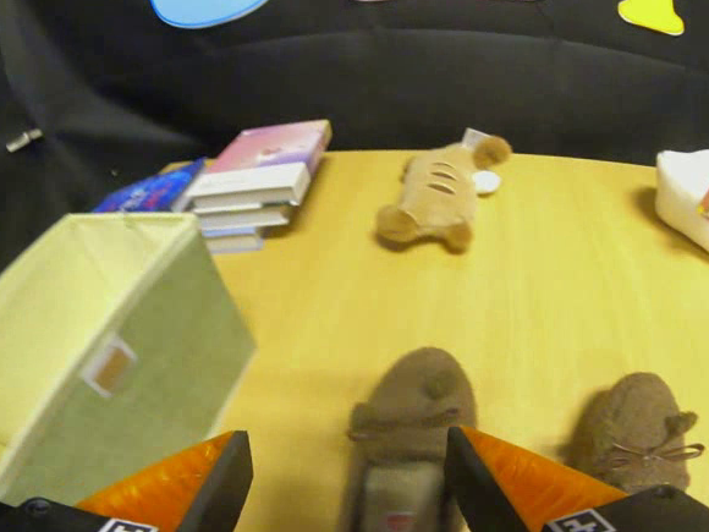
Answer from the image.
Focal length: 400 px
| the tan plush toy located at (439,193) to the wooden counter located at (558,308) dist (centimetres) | 20.4 |
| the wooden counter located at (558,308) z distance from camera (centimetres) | 37.1 |
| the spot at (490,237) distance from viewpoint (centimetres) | 48.4 |
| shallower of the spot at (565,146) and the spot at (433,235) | spot at (433,235) |
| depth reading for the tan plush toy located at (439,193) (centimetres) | 46.3 |
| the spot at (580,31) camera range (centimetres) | 51.8 |
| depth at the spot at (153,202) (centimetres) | 56.9 |
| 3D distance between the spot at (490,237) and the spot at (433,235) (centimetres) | 7.8 |
